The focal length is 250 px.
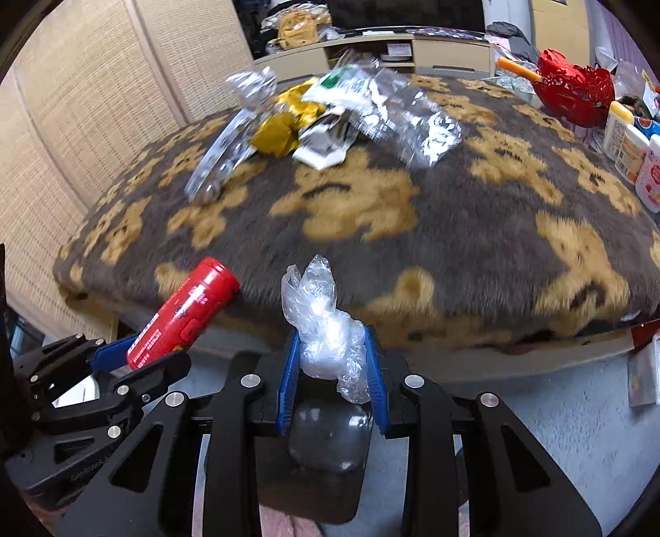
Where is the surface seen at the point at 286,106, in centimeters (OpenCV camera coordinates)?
(-4.6, -17.9, 23.2)

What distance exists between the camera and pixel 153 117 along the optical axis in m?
0.586

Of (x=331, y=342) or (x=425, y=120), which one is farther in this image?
(x=425, y=120)

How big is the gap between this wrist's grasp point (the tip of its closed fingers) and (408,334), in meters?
0.061

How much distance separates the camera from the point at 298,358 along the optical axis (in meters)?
0.101

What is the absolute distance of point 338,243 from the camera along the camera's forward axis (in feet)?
0.544

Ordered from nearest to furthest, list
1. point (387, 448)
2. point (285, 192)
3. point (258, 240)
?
point (258, 240) → point (285, 192) → point (387, 448)

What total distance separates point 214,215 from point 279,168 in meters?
0.081

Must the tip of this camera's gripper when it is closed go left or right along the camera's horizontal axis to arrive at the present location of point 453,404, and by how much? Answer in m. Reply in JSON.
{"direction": "right", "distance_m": 0.039}

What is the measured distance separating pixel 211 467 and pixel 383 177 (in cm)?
21.0

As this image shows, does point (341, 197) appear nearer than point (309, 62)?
Yes

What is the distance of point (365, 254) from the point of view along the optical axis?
15.6 cm

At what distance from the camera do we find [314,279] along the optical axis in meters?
0.109

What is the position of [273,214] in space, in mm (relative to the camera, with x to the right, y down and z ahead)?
(-45, -46, 199)

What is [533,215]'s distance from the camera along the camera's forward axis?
141 mm

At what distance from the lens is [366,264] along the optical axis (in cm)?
15.2

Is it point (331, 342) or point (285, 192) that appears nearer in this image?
point (331, 342)

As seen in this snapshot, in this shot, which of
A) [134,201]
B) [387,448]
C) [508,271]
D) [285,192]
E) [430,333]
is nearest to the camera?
[508,271]

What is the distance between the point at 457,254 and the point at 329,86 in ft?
0.684

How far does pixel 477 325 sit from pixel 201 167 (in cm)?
28.2

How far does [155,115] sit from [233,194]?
0.757 m

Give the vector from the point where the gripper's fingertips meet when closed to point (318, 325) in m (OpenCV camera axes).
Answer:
(-0.006, -0.014, -0.026)

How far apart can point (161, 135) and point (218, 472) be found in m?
0.973

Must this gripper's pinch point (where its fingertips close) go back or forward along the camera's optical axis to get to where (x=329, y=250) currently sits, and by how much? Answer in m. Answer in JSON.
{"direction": "forward", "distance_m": 0.035}

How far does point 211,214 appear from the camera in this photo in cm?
22.4

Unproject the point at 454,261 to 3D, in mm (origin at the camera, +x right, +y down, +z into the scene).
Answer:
(74, -6, 138)

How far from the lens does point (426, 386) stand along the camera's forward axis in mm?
73
